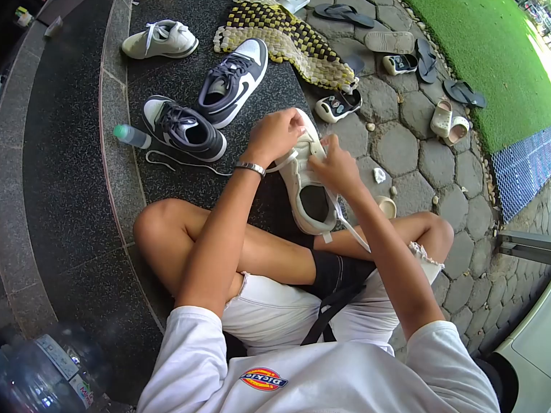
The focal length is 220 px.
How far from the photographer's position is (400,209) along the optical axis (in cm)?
69.6

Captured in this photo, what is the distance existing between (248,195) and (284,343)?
31.5 centimetres

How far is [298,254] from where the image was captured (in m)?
0.430

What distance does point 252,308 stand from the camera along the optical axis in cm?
37.4

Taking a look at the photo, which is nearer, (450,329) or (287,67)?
(450,329)

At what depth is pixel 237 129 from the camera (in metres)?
0.535

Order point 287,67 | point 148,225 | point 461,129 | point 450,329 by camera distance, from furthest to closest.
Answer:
1. point 461,129
2. point 287,67
3. point 148,225
4. point 450,329

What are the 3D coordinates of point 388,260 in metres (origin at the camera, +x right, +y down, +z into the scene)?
(0.189, 0.092, 0.334)

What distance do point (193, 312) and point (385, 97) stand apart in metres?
0.849

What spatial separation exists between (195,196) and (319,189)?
30.3 centimetres

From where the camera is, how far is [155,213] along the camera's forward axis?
1.136 feet

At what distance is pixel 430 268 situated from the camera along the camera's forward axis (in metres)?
0.399

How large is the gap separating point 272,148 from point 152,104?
0.377 meters

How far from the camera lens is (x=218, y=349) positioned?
234 millimetres

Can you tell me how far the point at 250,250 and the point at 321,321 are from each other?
7.24 inches

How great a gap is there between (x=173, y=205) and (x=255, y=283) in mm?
204

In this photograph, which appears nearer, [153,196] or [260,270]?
[260,270]

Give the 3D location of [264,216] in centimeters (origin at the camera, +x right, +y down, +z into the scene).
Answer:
(-2.8, 2.3, 54.0)

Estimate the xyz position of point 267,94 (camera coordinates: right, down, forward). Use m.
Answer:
(-0.025, -0.295, 0.533)

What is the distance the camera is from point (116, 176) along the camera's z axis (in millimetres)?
428

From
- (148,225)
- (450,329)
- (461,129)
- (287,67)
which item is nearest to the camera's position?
(450,329)

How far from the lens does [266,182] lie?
1.777 ft
